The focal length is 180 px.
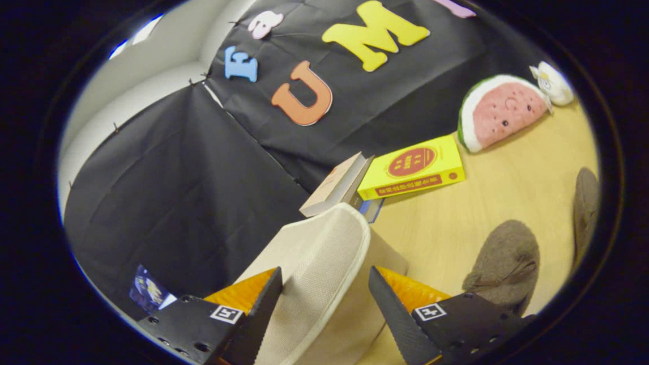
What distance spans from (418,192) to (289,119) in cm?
75.6

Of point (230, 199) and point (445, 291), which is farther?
point (230, 199)

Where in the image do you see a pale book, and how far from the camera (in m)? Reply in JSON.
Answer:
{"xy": [336, 185], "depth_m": 0.501}

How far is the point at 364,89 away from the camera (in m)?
0.620

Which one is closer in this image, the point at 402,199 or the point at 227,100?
the point at 402,199

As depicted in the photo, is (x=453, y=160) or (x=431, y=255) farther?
(x=453, y=160)

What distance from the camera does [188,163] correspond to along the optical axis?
84.2 centimetres

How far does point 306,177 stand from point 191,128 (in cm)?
86.4

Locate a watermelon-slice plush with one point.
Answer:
(498, 111)

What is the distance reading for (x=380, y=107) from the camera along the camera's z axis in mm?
635

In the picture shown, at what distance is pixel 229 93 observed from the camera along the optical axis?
3.221 ft

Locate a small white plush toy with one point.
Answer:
(553, 83)

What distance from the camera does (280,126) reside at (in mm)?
941

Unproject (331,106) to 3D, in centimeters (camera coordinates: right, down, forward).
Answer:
(2.9, -38.1, 74.0)

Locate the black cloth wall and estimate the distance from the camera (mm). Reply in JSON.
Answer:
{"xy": [189, 178], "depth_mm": 826}

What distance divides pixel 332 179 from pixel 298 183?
53.9cm

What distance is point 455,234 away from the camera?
0.217 meters

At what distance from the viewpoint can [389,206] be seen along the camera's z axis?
0.435m

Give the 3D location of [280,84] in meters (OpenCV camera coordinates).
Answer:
(-0.233, -0.578, 0.793)

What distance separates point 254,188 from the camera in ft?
3.227

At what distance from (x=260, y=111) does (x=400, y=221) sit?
3.237 feet

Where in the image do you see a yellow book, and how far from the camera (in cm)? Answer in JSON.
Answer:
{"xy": [413, 167], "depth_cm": 39.5}

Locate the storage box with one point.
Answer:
(325, 286)
